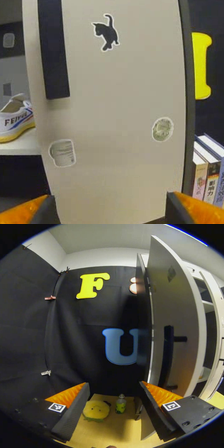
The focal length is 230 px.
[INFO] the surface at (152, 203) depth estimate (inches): 17.1
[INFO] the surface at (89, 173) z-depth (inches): 14.3
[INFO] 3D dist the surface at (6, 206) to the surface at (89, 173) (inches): 11.8
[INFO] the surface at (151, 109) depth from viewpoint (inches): 15.0
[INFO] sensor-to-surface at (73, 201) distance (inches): 14.3
